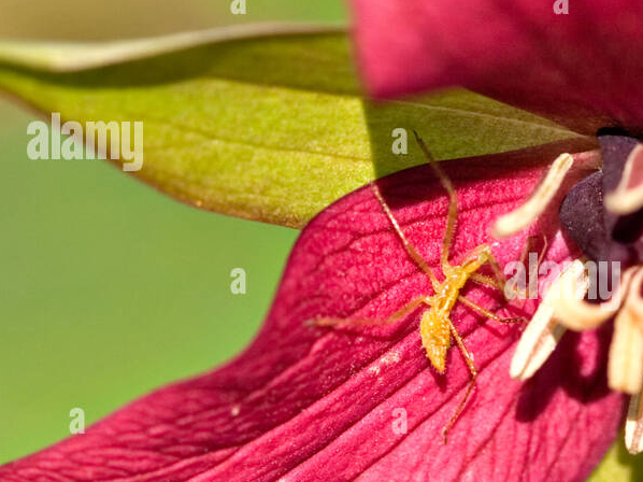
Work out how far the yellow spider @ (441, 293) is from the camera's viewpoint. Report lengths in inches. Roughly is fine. 4 inches.
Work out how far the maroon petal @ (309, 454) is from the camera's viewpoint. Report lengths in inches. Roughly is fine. 4 inches.
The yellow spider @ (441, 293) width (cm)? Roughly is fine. 1 centimetre.
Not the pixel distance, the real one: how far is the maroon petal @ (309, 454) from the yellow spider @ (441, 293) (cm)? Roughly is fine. 1 centimetre.
